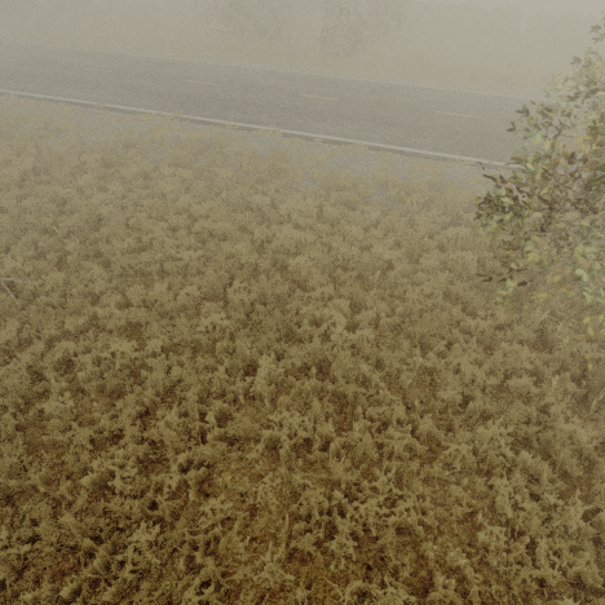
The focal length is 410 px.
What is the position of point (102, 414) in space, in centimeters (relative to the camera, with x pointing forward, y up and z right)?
(750, -188, -341)

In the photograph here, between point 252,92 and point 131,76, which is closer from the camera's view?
point 252,92

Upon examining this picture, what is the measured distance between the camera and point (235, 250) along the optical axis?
1007 cm

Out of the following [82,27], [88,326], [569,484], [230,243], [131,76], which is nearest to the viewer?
[569,484]

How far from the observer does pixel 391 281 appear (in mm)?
9480

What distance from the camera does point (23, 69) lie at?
20.6 m

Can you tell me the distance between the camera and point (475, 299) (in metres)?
8.71

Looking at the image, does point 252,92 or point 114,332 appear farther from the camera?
point 252,92

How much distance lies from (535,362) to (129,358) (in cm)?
765

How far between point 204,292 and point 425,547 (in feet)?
21.2

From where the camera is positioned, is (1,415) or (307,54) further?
(307,54)

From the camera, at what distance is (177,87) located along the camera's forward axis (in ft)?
60.6

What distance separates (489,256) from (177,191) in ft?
29.5

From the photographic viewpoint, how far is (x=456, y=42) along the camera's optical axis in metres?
24.6

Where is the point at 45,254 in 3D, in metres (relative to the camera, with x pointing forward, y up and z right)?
(10.31, 1.22, -6.19)

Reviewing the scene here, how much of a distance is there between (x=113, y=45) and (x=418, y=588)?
99.2ft

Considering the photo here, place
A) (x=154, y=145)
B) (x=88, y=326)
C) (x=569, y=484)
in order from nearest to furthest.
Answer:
(x=569, y=484) < (x=88, y=326) < (x=154, y=145)

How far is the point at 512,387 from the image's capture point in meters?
7.44

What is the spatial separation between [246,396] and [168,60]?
2169 cm

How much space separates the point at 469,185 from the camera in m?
12.4

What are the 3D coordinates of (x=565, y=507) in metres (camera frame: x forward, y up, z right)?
(5.67, -2.75, 3.58)

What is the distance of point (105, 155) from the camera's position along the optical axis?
13.5 metres
